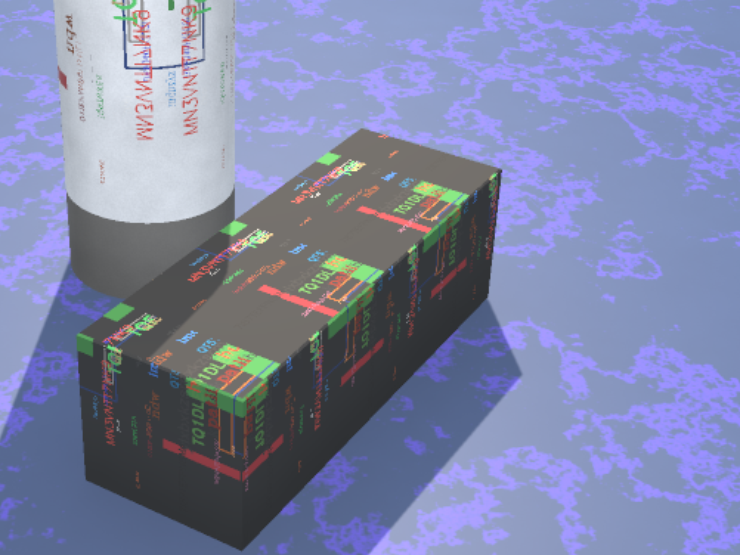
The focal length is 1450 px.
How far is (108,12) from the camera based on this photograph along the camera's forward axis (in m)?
0.573

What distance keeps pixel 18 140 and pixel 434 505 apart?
0.351 metres

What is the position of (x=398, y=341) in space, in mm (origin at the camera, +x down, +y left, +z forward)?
(26, -11, 580)

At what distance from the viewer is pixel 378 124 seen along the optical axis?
0.808 m

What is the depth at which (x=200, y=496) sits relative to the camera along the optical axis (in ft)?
1.669

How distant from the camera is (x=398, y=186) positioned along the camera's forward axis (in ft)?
1.990

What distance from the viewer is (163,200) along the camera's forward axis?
619 mm

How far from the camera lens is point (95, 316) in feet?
2.073

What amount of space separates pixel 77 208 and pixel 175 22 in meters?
0.104

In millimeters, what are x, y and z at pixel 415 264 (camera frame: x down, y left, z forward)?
(-5, -18, 572)

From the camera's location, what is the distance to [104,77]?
589mm

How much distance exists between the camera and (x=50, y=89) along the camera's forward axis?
0.827 m

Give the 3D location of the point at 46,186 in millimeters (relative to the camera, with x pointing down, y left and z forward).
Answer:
(-46, 163, 729)

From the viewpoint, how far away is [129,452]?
51.8 cm
